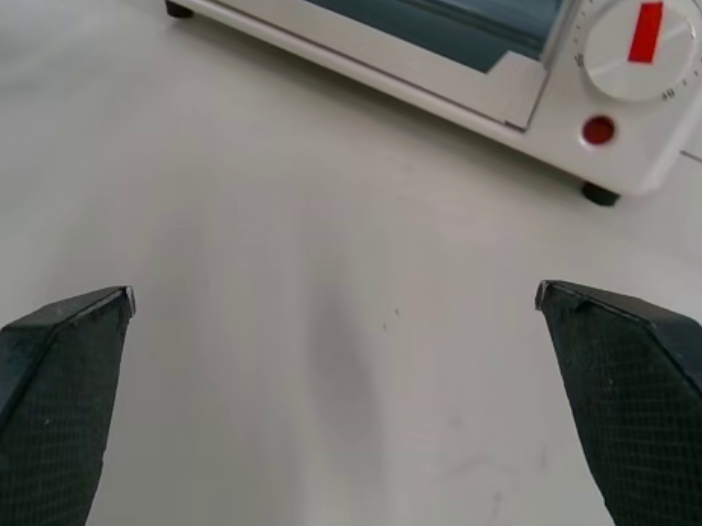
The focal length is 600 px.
Question: Is the camera closer to the point at x=421, y=75 than to the point at x=471, y=481? Answer yes or no.
Answer: no

Question: Is the camera closer to the point at x=303, y=516 than to the point at x=613, y=236? Answer yes or no.
Answer: yes

Question: Is the camera closer to the point at x=676, y=513 than to the point at x=544, y=53? Answer yes or no.
Answer: yes

Question: depth from camera for the point at x=444, y=500
Tell me briefly.
Answer: From where the picture was taken, the point at x=444, y=500 is about 161 mm away.

Question: How far is the point at x=421, y=75 from the point at x=676, y=513? Tell me briefly.
Answer: Measured in 3D, the distance from the point at x=421, y=75 to the point at x=676, y=513 is 253 mm.

